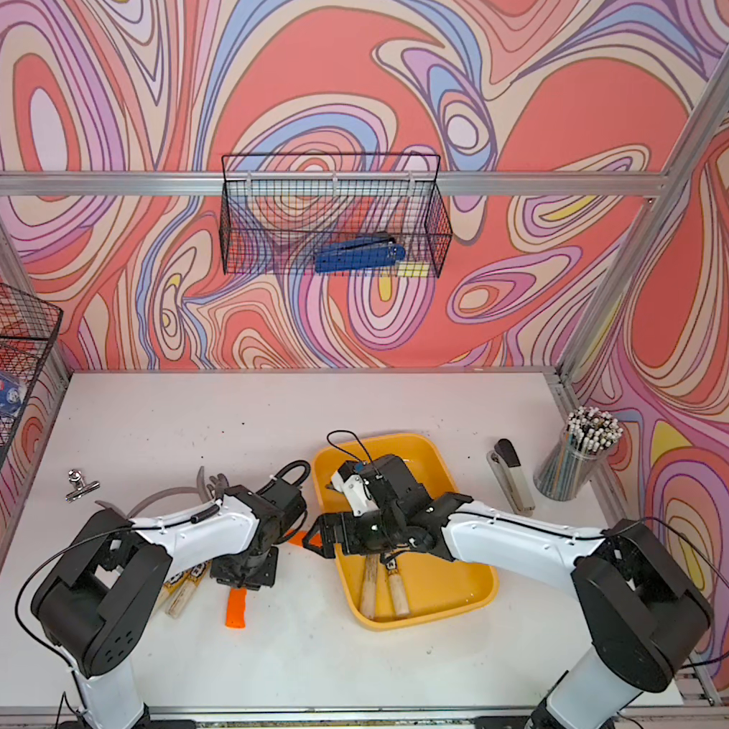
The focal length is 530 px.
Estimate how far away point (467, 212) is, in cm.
99.0
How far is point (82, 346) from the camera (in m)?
1.209
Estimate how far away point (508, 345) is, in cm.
123.4
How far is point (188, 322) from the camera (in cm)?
116.8
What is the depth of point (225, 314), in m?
1.151
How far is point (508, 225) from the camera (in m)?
1.006
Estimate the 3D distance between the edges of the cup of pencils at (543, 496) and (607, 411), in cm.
20.2
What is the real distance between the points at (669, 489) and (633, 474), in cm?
8.9
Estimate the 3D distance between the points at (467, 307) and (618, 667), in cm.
82.2
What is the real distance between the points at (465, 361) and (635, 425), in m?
0.381
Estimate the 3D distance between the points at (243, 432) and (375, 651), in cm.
50.4
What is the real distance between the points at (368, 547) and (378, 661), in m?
0.194
